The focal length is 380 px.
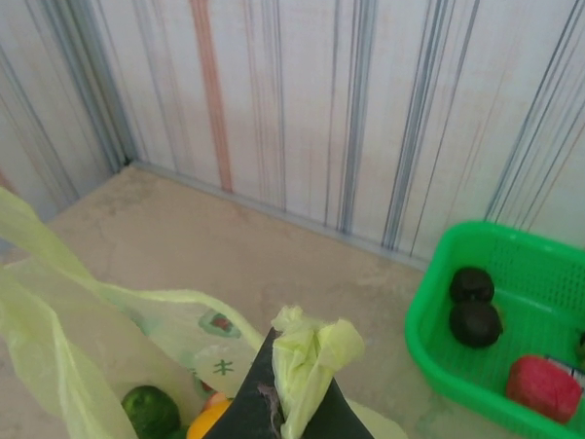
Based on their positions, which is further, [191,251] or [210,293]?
[191,251]

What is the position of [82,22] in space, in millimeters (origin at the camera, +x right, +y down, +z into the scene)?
(-394, -368, 701)

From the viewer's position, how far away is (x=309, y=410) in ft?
0.21

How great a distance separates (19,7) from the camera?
63.4cm

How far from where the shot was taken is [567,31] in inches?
15.17

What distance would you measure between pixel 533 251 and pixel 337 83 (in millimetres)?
357

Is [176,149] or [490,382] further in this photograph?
[176,149]

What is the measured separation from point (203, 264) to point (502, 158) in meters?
0.47

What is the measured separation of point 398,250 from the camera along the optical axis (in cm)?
67.0

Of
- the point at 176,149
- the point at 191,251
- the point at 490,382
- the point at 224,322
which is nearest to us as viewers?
the point at 224,322

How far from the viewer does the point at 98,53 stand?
2.436 ft

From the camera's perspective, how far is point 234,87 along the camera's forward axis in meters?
0.64

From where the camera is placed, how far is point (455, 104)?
48.2 cm

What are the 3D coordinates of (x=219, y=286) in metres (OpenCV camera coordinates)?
(-0.115, 0.106, 0.604)

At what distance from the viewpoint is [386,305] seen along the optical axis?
570 mm

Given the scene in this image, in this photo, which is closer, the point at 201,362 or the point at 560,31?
the point at 201,362

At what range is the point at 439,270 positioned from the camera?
0.49m

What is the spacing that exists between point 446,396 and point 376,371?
0.09 m

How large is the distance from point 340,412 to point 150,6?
2.354 ft

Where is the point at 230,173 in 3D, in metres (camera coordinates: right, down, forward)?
(-0.127, -0.093, 0.776)

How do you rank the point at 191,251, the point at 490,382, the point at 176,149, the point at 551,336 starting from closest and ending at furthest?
the point at 490,382 → the point at 551,336 → the point at 191,251 → the point at 176,149

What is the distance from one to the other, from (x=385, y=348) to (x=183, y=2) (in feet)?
1.95

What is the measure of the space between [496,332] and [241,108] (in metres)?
0.51
